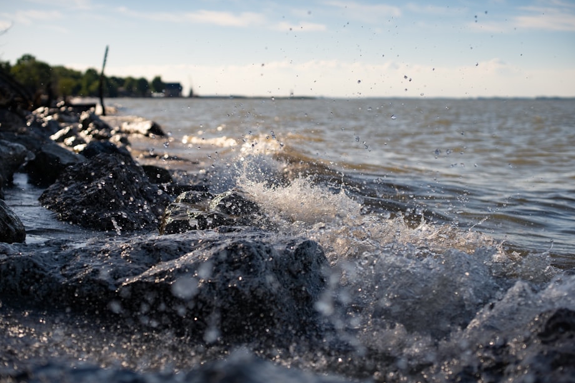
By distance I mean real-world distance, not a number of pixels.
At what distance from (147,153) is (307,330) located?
37.3ft

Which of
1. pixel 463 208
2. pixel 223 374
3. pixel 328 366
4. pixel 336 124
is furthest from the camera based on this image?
pixel 336 124

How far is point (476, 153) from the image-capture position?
14.7 m

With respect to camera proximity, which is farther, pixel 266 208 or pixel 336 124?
pixel 336 124

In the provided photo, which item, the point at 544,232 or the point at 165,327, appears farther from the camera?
the point at 544,232

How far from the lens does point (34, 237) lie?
4.51m

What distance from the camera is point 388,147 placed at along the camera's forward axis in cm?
1626

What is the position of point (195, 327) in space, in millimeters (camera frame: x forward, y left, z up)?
(2790, 462, -683)

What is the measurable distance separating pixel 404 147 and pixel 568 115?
102 feet

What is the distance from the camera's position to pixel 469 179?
1012 cm

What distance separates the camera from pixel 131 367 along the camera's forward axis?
7.74ft

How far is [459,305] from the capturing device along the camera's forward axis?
3146 mm

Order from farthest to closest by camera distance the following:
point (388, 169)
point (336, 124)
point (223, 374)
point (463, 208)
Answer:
point (336, 124) > point (388, 169) > point (463, 208) > point (223, 374)

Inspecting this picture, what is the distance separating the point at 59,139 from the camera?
13039mm

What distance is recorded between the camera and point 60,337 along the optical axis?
2.60 m

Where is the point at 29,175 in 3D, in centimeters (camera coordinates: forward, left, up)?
(774, 356, 22)

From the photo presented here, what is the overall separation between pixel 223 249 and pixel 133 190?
118 inches

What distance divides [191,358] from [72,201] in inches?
135

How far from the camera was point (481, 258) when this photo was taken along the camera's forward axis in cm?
405

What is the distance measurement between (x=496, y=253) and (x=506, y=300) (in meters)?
1.48

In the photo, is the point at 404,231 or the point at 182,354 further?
the point at 404,231

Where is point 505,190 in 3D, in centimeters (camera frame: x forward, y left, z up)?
(889, -351, 2)

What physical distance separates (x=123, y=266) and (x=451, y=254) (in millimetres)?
2006
